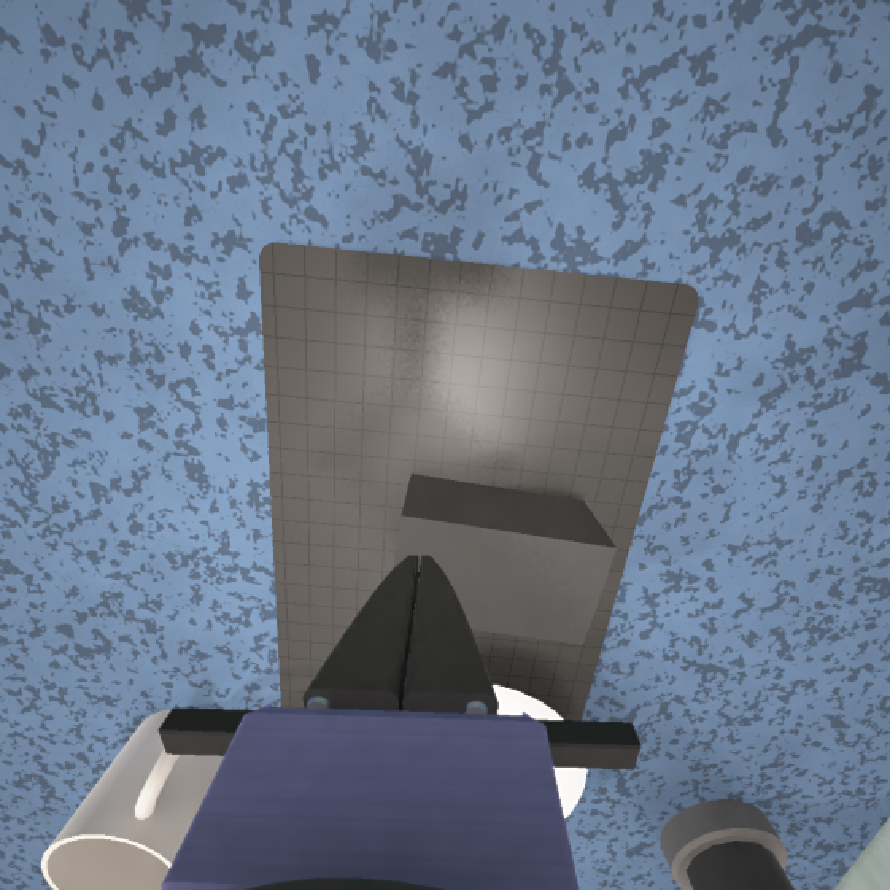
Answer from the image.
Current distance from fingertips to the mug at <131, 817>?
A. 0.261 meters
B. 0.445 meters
A. 0.261 meters
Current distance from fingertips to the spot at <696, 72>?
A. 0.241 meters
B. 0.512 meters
A. 0.241 meters
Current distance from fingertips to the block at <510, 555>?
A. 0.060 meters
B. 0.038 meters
A. 0.060 meters
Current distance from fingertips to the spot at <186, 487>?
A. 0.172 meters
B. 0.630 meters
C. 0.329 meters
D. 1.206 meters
A. 0.172 meters
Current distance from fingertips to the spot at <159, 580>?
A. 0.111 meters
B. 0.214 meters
B. 0.214 meters
